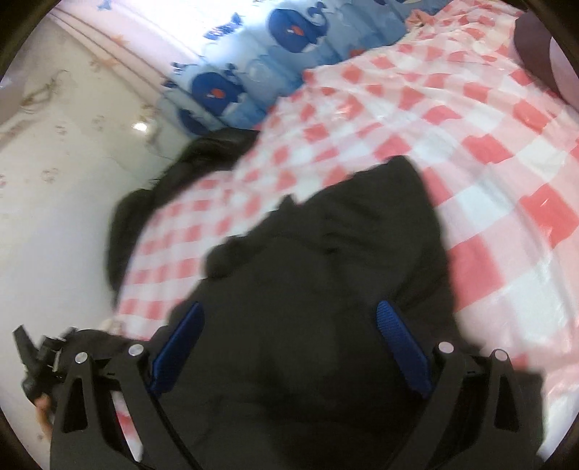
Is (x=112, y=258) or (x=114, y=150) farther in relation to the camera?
(x=114, y=150)

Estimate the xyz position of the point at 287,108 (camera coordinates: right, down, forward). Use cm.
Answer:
(-1.2, -45.7, 66.1)

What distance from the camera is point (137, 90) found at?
2.133ft

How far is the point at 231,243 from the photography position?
40.0cm

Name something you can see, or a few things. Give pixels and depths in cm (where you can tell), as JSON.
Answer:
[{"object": "blue whale-print fabric", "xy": [261, 62], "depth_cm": 64.9}, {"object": "pale tiled floor", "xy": [65, 145]}, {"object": "black garment", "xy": [318, 282]}, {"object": "checked cloth", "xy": [452, 119], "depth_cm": 22.4}]

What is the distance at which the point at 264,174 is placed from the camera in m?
0.570

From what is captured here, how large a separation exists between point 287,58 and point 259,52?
0.373 feet

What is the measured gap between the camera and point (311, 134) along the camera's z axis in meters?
0.505

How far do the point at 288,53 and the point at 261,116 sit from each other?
0.313 m

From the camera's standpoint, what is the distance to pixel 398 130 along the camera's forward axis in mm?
306

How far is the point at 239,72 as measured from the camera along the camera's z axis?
2.194 ft

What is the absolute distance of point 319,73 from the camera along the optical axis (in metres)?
0.536

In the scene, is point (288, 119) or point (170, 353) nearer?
point (170, 353)

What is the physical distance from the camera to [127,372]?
5.2cm

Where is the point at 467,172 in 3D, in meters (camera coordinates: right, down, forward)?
(0.198, -0.079, 0.181)

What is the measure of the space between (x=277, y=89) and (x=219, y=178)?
430 millimetres

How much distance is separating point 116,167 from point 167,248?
2.718 feet
